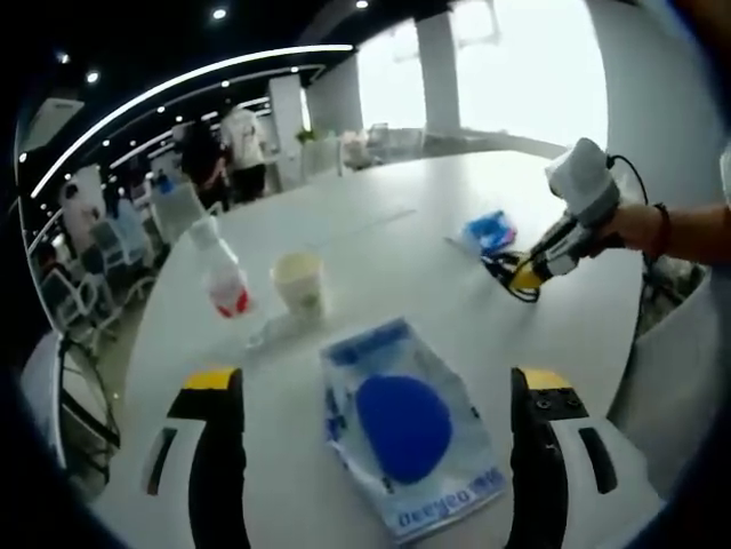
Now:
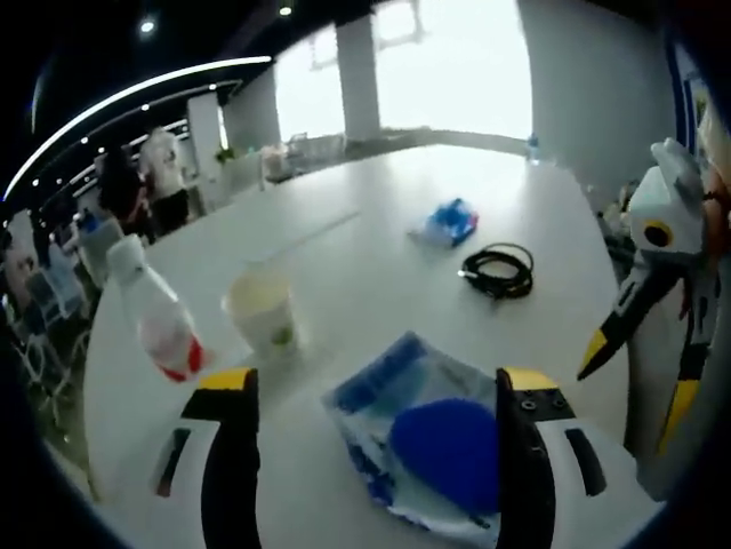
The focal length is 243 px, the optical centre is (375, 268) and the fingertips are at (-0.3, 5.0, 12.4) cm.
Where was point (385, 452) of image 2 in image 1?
[349, 401]
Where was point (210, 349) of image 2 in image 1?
[254, 300]
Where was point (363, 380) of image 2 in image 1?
[352, 344]
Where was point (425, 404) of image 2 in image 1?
[390, 376]
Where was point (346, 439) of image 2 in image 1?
[326, 383]
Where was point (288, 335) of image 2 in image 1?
[314, 302]
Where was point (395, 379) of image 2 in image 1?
[377, 350]
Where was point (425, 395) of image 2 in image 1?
[395, 369]
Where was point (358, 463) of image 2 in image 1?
[327, 403]
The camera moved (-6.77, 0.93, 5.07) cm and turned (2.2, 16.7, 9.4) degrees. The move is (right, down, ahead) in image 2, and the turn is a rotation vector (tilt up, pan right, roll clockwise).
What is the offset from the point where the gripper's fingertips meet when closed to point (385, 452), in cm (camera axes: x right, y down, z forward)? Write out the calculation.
In image 1: (349, 401)
Lens distortion: significant, but it mostly cancels in the depth
Without the rotation = (349, 401) rotated by (-2.2, -16.7, -9.4) degrees = (298, 431)
Shift in x = 298 - 385 = -87 px
Pixels from centre = 298 - 375 = -77 px
Depth = (focal length * move right - pixels from centre * move ahead) / shift = (243 * (-6.77) - (-77) * 5.07) / (-87) = (-1645.11 - (-390.39)) / (-87) = -1254.72 / (-87) = 14.4 cm
Right of the camera ~ 0.8 cm
Down from the camera ~ 13.8 cm
From the fingertips = (right, down, depth) - fingertips = (0.8, 13.8, 14.4) - (-0.3, 5.0, 12.4) = (1.1, 8.8, 2.0) cm
If I closed now, would that point be between the fingertips? no
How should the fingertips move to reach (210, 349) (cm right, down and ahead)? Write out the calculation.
In image 1: (254, 300)
Lens distortion: too large to triangulate
Depth by eye ~ 23.5 cm
Right of the camera ~ -20.1 cm
Down from the camera ~ 9.9 cm
From the fingertips = (right, down, depth) - fingertips = (-20.1, 9.9, 23.5) - (-0.3, 5.0, 12.4) = (-19.8, 4.9, 11.1) cm
If I closed now, would that point be between the fingertips? no
